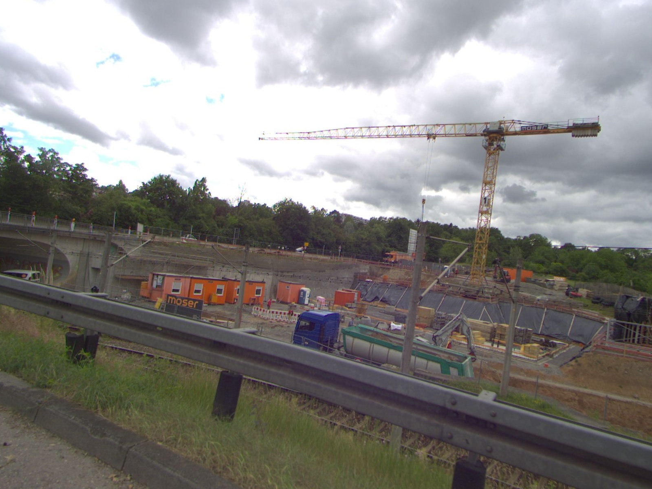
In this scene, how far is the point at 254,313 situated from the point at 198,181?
4717 cm

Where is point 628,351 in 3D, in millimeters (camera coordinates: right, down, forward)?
(26318, 8992, 33540)

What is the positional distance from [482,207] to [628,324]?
3034cm

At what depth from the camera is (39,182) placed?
5209 centimetres

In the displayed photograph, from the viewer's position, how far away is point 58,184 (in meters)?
61.8

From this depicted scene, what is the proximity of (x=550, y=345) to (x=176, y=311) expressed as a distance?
4267 centimetres

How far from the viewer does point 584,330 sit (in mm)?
53802

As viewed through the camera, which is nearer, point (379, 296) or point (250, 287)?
point (250, 287)

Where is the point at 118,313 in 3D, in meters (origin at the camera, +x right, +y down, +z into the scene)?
(-17.48, 5.66, 34.74)

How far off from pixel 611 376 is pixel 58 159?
68.6m

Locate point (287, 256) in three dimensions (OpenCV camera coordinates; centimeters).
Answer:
(-658, 203, 7052)

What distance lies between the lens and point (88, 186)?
6352 centimetres

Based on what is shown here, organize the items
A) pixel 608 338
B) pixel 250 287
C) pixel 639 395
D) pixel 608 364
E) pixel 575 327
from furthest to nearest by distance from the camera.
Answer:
pixel 575 327, pixel 250 287, pixel 608 338, pixel 608 364, pixel 639 395

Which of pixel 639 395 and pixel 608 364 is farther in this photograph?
pixel 608 364

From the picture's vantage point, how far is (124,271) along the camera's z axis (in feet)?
143

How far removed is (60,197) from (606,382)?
239 ft

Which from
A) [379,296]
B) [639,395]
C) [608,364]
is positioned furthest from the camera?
[379,296]

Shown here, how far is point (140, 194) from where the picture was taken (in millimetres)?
73295

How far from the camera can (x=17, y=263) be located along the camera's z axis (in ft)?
140

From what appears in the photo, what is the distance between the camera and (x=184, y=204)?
237ft

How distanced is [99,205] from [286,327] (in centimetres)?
3953

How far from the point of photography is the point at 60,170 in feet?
190

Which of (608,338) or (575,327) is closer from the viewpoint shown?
(608,338)
